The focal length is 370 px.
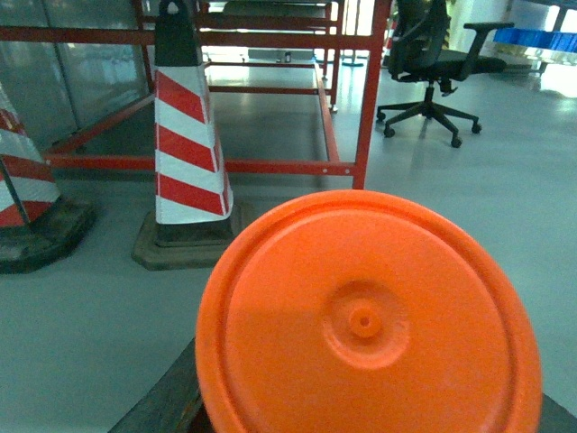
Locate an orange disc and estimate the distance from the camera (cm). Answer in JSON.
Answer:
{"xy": [366, 321], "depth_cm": 6.4}

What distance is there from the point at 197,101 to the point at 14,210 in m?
0.59

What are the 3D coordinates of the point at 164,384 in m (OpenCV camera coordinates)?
(-0.025, 0.031, 0.069)

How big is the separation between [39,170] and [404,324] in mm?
1282

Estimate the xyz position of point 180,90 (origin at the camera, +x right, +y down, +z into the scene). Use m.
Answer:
(-0.284, -0.336, 0.909)

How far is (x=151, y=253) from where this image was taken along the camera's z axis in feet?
3.41

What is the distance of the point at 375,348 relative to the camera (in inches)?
2.51

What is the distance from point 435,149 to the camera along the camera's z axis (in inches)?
76.33

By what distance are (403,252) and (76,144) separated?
5.821 ft

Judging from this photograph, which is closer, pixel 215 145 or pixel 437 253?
pixel 437 253

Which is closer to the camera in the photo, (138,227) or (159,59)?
(159,59)

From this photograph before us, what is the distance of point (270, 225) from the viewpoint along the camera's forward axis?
0.214 feet

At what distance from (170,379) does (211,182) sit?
977 millimetres

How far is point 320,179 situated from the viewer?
1.56 metres

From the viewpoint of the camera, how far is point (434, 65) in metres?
1.85

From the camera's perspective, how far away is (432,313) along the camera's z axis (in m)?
0.06

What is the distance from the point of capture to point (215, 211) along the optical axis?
1047 mm
